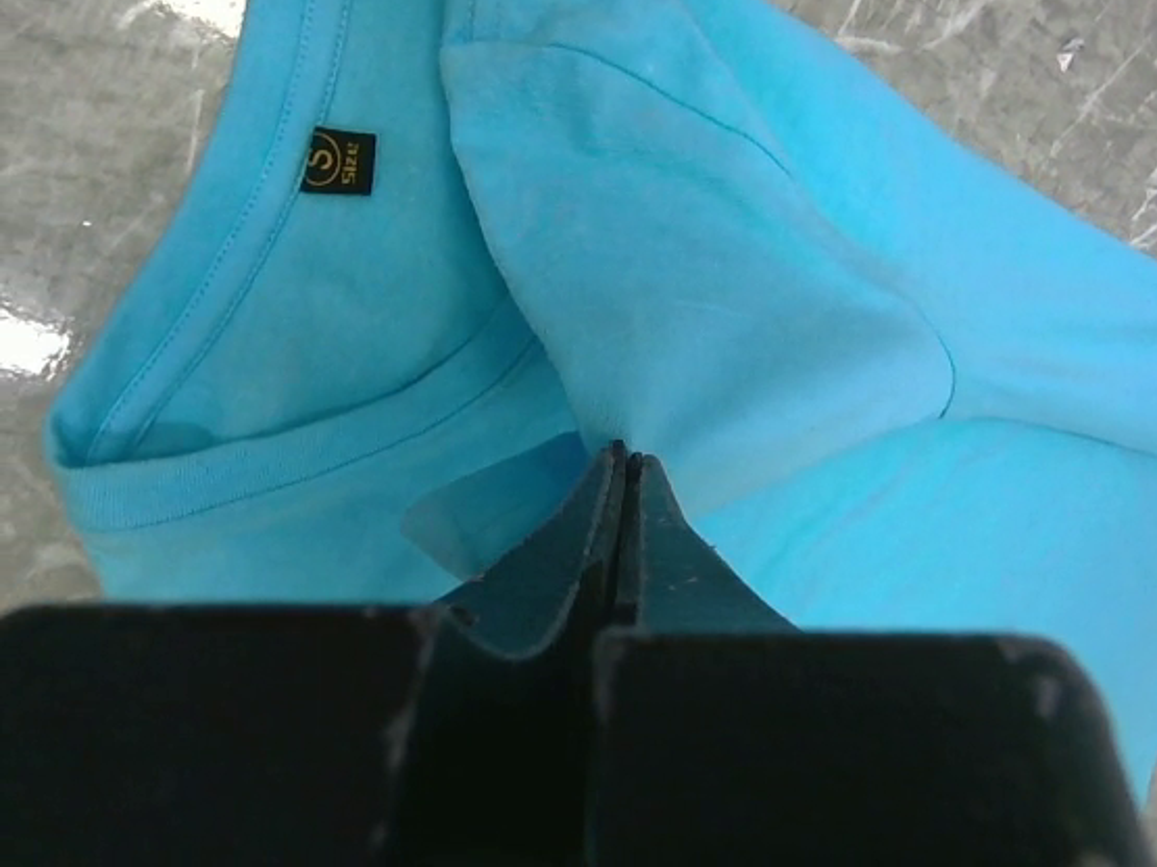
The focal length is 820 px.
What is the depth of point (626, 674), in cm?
3.2
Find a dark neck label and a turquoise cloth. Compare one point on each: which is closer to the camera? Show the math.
Dark neck label: at (340, 159), depth ≈ 20.5 cm
Turquoise cloth: at (655, 226), depth ≈ 22.6 cm
Depths: 20.5 < 22.6
Closer: dark neck label
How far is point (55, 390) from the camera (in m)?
0.193
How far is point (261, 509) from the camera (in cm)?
21.9
